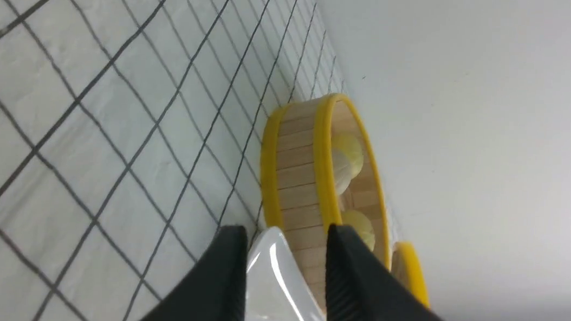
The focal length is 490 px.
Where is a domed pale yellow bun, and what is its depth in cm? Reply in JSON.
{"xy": [344, 141], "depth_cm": 56.0}
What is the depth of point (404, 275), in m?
0.64
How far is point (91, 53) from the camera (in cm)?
26.3
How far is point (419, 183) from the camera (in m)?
0.88
